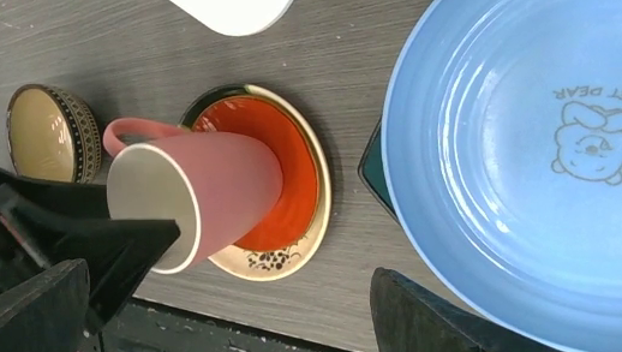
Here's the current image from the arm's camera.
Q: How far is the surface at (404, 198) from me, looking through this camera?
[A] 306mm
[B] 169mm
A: [A] 306mm
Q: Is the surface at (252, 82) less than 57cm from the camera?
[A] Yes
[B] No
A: [A] Yes
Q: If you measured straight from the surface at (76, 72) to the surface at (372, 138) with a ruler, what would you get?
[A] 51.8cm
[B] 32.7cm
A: [B] 32.7cm
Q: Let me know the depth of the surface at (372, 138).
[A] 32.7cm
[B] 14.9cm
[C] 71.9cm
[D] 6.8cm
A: [A] 32.7cm
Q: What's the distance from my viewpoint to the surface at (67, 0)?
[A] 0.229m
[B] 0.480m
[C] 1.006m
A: [B] 0.480m
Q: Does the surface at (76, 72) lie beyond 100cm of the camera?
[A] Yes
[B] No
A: [B] No
